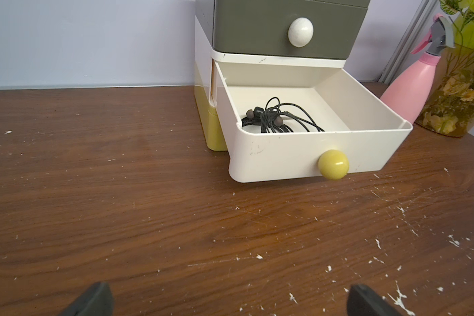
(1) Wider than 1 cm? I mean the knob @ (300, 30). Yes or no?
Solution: yes
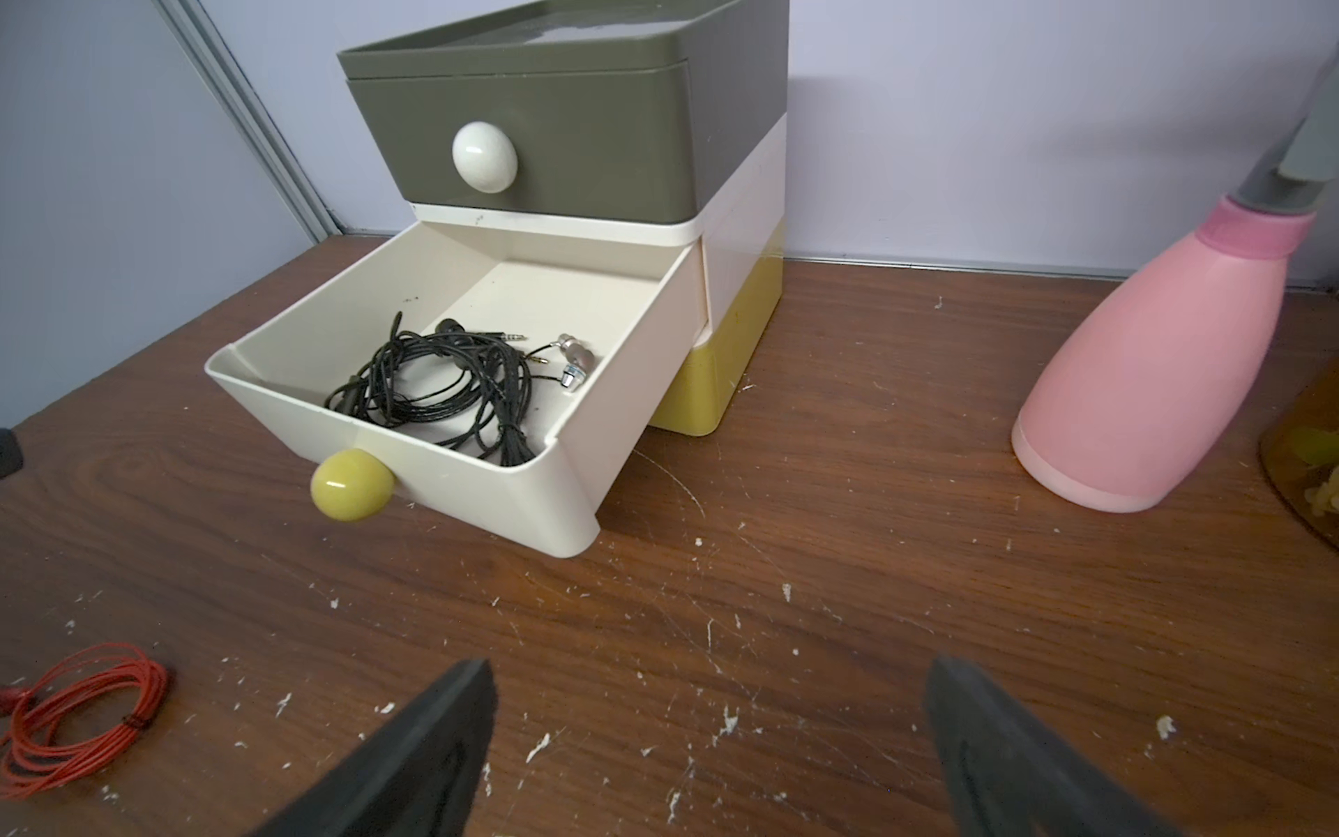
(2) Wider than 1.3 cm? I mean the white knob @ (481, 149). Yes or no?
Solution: yes
